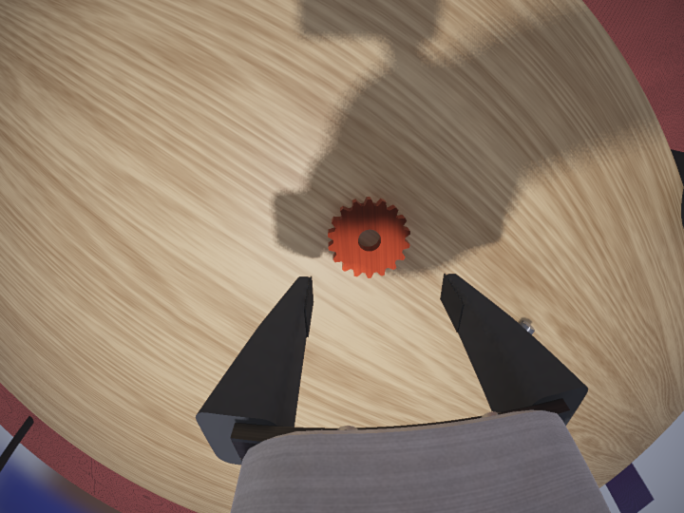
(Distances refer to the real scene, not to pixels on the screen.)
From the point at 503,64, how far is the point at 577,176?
9.7 centimetres

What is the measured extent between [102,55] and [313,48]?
0.492ft

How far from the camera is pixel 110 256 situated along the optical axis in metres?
0.192

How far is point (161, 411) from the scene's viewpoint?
26.0 cm

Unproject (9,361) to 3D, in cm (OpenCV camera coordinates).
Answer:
(-49.5, 15.6, 25.1)

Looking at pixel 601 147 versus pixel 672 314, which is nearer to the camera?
pixel 601 147

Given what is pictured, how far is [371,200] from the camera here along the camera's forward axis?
17.5cm

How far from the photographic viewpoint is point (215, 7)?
0.436ft

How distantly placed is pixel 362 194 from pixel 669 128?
5.263 ft

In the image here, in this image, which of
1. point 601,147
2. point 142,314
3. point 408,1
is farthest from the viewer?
point 142,314

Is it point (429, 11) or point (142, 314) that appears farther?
point (142, 314)

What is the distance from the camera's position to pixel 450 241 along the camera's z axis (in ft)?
0.636

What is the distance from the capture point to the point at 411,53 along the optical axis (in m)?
0.149

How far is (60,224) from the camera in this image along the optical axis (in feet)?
0.593

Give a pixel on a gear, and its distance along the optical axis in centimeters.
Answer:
[362, 222], 18.0 centimeters

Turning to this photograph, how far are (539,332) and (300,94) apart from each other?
26.0cm

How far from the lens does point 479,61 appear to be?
0.490 ft

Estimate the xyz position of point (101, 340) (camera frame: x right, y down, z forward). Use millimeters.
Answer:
(-227, 79, 224)
